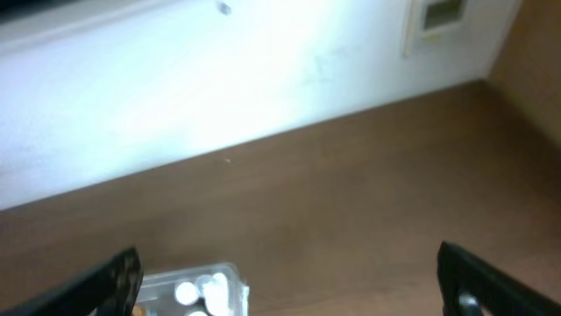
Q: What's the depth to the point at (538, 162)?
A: Around 55.7 centimeters.
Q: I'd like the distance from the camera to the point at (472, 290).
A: Around 7.4 centimeters.
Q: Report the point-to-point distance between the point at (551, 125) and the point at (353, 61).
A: Around 42.6 centimeters.
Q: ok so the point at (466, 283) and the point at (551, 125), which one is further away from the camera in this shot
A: The point at (551, 125).
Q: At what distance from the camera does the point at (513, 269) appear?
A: Around 45.9 centimeters.
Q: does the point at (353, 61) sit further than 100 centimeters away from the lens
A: No.
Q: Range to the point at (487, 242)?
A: Around 49.1 centimeters.
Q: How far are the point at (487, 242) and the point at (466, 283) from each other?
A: Around 53.3 centimeters.
